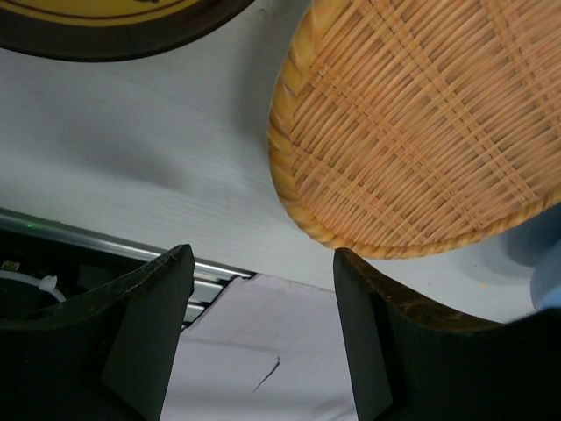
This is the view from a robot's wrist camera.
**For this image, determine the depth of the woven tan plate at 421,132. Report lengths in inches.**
approximately 6.0 inches

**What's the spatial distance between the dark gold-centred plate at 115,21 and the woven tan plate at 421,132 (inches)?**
approximately 5.0 inches

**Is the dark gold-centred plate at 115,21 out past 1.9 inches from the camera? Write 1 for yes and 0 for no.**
1

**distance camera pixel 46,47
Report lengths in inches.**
approximately 4.2 inches

